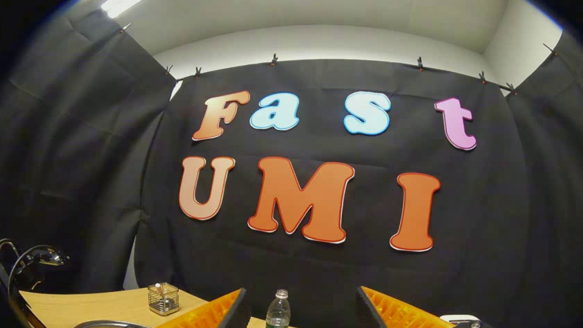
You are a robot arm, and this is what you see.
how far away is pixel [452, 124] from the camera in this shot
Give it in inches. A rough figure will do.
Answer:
approx. 28 in
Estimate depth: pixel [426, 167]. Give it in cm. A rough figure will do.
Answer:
approx. 68 cm
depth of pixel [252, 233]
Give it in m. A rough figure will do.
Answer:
approx. 0.76 m
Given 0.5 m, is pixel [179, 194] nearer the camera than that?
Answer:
no
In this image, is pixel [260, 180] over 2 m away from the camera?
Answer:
no
